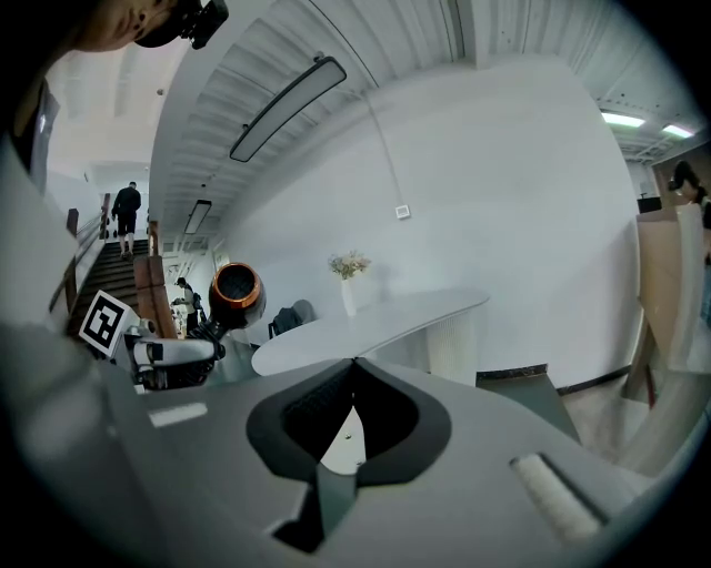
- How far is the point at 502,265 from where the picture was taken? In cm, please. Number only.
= 86.0
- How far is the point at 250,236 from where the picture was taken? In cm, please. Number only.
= 215.0
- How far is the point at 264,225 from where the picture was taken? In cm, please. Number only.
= 193.1
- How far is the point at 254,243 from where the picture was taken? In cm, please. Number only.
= 209.9
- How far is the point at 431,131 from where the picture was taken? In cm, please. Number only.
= 91.2
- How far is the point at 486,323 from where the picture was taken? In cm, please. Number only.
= 95.6
